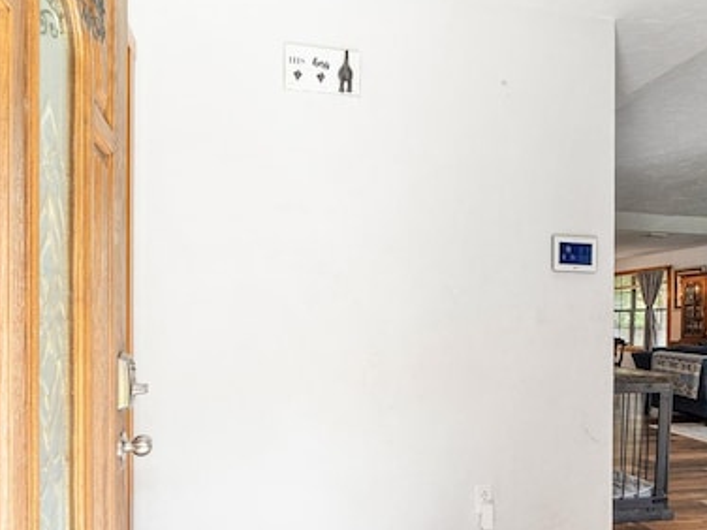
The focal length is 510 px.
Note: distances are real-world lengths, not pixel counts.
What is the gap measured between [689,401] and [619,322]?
19.2 feet

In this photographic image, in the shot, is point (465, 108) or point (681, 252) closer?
point (465, 108)

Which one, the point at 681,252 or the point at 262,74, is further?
the point at 681,252

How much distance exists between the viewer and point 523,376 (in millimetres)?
2075

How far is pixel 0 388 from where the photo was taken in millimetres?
524

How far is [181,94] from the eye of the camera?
1871mm

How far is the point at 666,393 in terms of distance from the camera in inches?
120

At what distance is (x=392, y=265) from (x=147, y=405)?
104 centimetres

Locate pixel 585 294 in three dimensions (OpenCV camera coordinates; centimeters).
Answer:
(99, 13, 216)

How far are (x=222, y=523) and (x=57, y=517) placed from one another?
3.81 feet

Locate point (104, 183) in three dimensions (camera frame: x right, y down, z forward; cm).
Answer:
(-49, -16, 101)

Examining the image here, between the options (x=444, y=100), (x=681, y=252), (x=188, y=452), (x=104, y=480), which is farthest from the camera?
(x=681, y=252)

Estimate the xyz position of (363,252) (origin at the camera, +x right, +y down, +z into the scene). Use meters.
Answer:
(0.04, -0.04, 1.98)

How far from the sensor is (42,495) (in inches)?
27.4

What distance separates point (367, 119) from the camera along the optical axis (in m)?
2.03

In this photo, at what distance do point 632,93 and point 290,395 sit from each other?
2551 millimetres

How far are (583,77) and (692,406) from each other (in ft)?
17.1

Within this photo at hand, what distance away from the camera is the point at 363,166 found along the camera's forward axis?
2008mm

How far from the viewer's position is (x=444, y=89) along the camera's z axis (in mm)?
2102

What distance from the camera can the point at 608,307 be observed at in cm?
218

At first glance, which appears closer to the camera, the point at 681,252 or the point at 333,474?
the point at 333,474

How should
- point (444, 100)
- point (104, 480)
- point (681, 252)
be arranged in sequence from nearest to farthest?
point (104, 480)
point (444, 100)
point (681, 252)

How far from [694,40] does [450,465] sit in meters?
2.18
